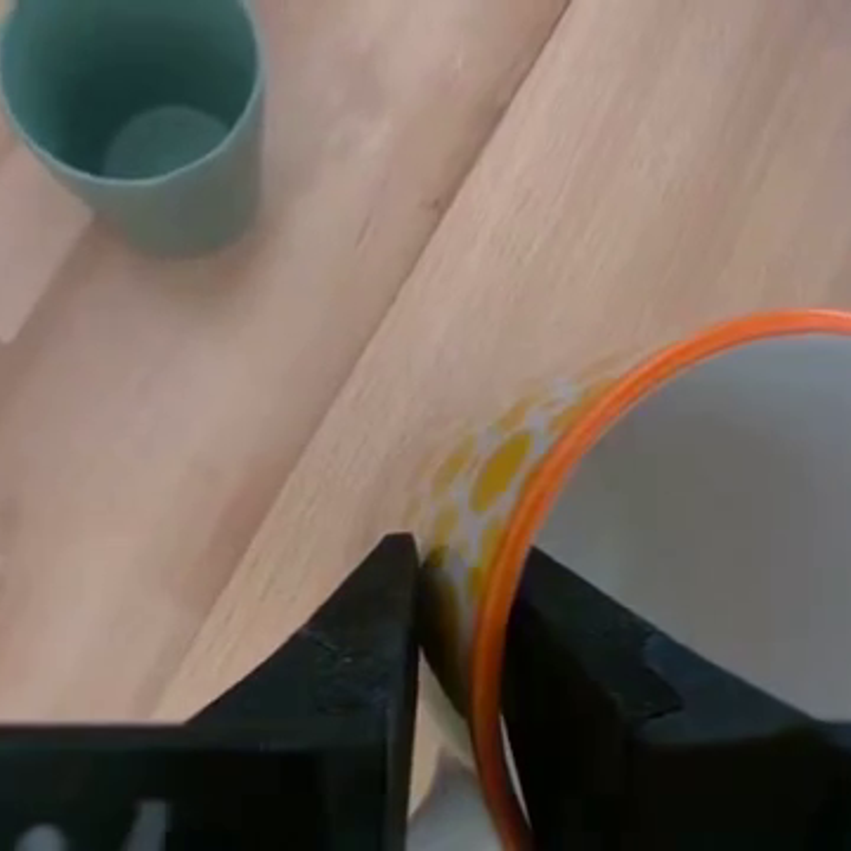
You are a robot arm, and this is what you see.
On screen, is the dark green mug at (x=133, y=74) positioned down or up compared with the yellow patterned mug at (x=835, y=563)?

up

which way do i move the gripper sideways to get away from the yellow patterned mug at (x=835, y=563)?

left

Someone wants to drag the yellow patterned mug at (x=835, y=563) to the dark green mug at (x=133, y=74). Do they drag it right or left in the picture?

left

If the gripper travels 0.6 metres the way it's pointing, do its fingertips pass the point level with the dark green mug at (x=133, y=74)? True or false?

true

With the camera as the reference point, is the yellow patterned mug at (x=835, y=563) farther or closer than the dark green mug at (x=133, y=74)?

closer

